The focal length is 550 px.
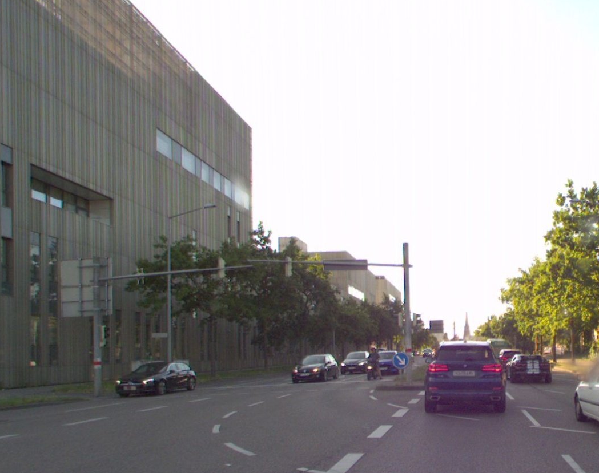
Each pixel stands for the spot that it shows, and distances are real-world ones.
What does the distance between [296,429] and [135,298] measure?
35290 millimetres

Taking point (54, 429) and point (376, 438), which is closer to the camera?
point (376, 438)

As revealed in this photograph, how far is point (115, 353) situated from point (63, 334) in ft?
16.4

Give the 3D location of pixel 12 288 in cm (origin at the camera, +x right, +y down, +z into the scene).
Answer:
(-1428, 309, 3448)

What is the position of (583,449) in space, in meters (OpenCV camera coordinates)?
(4.12, 3.03, 7.07)

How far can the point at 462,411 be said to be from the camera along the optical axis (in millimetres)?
12637

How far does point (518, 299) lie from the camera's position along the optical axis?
51011 millimetres

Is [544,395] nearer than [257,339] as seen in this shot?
Yes

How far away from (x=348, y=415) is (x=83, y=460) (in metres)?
5.72

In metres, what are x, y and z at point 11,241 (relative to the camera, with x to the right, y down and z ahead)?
(-14.26, 0.70, 35.00)

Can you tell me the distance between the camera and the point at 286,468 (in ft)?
23.6

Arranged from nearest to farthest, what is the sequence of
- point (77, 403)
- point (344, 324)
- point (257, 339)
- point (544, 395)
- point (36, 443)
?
point (36, 443) < point (544, 395) < point (77, 403) < point (257, 339) < point (344, 324)

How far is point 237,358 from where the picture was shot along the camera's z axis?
6022 centimetres

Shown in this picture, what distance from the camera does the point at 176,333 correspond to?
4961 centimetres

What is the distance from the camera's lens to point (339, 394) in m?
19.6

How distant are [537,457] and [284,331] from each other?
48.3 m

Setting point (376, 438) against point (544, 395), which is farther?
point (544, 395)

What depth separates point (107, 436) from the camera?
39.5 ft

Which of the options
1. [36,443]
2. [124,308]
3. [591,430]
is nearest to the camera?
[591,430]

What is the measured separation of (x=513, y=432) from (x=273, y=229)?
142 feet

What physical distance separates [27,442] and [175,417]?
3615 millimetres

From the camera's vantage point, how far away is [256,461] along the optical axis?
7829 mm

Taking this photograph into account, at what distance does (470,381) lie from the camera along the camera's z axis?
11379 millimetres
